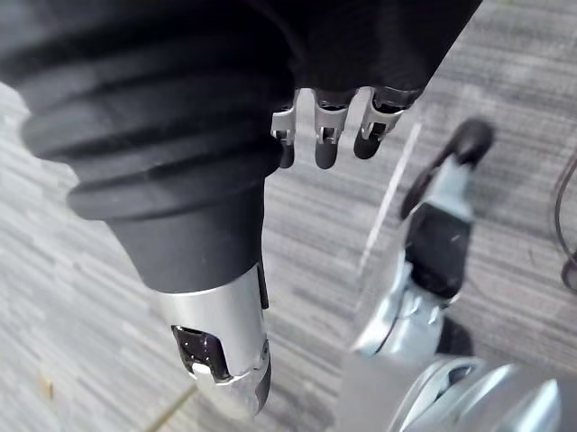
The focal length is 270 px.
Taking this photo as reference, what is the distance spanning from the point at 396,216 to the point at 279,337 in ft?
1.518

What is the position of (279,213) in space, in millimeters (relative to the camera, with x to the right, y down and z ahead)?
(-1, -32, 716)

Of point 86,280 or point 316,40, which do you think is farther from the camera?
point 86,280

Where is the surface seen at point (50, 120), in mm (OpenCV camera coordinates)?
(-37, -17, 44)

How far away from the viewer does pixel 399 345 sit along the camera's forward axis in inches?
11.25

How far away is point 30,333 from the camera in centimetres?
144.8

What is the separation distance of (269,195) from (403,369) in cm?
53.5

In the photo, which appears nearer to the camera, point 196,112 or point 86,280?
point 196,112

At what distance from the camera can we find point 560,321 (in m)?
0.504

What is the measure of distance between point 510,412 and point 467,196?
1.550 feet

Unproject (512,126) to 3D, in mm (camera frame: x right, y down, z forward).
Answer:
(421, -180, 489)

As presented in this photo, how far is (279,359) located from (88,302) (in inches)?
35.09

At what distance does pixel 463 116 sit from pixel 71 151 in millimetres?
641

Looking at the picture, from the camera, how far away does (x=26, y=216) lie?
4.191ft

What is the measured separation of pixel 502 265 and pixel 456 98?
33.7 centimetres

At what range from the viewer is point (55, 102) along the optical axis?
42mm

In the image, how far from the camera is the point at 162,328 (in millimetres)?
973

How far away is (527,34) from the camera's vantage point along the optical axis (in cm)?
45.5

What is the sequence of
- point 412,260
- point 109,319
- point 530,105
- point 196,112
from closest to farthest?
point 196,112 → point 412,260 → point 530,105 → point 109,319

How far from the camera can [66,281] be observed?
120.1 centimetres

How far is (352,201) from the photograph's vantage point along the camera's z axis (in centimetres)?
63.0

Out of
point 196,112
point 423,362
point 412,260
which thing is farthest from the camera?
point 412,260
